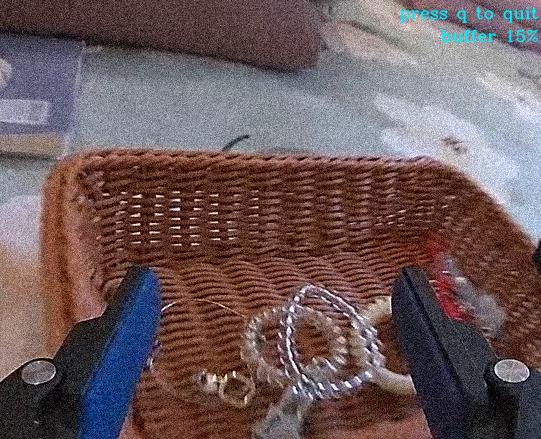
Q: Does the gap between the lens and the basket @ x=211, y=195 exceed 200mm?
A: yes
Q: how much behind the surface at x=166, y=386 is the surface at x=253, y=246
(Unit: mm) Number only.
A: 82
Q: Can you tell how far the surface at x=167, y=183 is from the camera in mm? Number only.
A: 256
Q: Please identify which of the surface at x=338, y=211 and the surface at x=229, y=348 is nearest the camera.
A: surface at x=229, y=348
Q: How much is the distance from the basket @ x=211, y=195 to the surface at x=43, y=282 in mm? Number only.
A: 120
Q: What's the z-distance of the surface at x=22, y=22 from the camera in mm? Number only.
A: 397
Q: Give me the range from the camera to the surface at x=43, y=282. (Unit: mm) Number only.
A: 171
